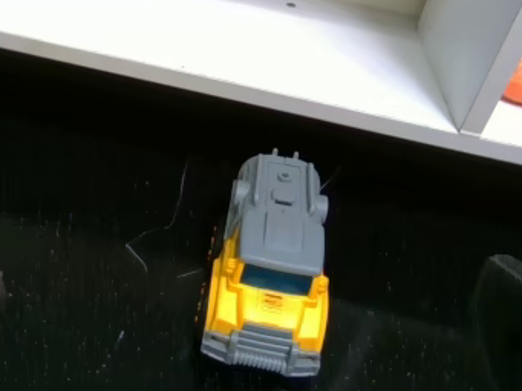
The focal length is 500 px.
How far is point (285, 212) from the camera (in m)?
0.241
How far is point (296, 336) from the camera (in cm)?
22.1
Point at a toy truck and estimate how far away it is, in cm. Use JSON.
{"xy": [268, 287], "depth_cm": 22.6}
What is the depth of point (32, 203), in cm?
32.6
